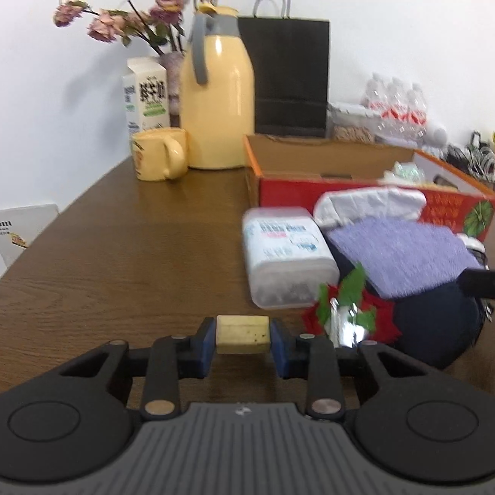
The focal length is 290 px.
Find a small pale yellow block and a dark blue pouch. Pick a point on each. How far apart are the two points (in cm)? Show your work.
Small pale yellow block: pixel (243, 334), depth ~ 13.5 cm
Dark blue pouch: pixel (433, 324), depth ~ 14.7 cm
Gap across the image ~ 11.9 cm
Depth gap = 14.7 - 13.5 = 1.2 cm
Total distance = sqrt(gap across the image**2 + depth gap**2) = sqrt(11.9**2 + 1.2**2) = 12.0 cm
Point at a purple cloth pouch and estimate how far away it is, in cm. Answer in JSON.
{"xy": [398, 255], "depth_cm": 18.1}
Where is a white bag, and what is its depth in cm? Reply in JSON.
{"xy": [368, 204], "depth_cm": 22.4}
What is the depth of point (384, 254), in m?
0.18
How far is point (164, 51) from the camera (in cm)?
49.6
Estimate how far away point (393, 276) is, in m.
0.16
